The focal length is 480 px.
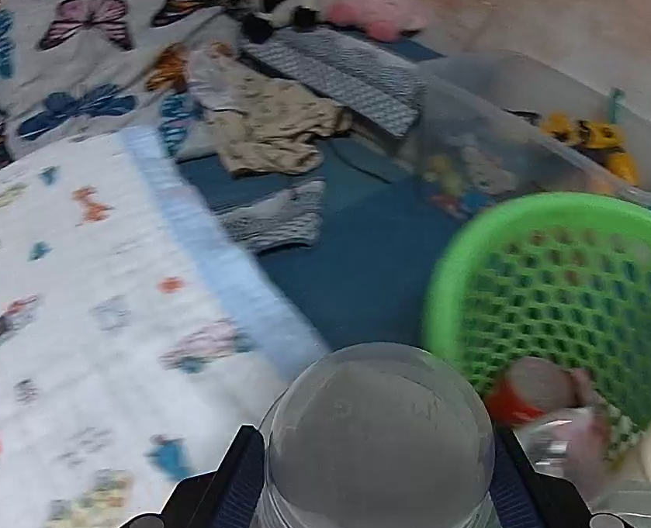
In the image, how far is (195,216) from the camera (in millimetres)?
322

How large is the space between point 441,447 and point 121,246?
251 millimetres

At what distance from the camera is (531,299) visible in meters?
0.343

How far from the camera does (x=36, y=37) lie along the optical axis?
77.3 cm

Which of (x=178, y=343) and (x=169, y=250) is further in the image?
(x=169, y=250)

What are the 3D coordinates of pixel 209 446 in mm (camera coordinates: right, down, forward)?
(-55, 82, 203)

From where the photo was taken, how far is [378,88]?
0.900m

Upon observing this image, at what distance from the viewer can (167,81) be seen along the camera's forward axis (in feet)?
3.026

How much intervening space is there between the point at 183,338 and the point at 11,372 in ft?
0.349

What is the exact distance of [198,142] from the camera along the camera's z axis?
0.912 m

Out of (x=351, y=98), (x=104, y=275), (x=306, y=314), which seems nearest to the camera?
(x=104, y=275)

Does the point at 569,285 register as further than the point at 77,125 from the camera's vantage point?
No

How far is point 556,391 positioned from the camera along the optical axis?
325 millimetres

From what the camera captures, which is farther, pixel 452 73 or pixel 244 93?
pixel 244 93

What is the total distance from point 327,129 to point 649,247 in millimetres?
764

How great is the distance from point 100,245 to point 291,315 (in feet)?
0.476

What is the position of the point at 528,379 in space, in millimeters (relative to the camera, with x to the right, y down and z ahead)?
(154, 86, 333)

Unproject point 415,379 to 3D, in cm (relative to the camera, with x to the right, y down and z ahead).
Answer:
(2.6, 3.3, 13.4)

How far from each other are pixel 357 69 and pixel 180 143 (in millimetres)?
387

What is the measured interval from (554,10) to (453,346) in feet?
2.761

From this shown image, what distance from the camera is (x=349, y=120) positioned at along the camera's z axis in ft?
3.220

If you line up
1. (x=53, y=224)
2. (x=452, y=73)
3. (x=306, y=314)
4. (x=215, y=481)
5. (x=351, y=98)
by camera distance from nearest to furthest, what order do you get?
(x=215, y=481) → (x=53, y=224) → (x=306, y=314) → (x=452, y=73) → (x=351, y=98)

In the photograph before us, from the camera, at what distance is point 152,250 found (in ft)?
0.969
